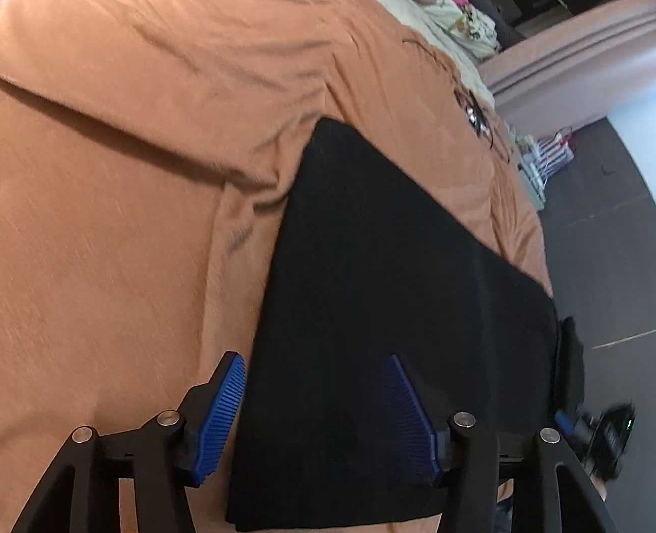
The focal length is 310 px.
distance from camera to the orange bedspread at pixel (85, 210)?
4.6 in.

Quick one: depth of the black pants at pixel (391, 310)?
8.6 in.

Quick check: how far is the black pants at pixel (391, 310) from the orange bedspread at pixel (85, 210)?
8.0 in.

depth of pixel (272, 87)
9.0 in.

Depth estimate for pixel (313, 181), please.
8.4 in.

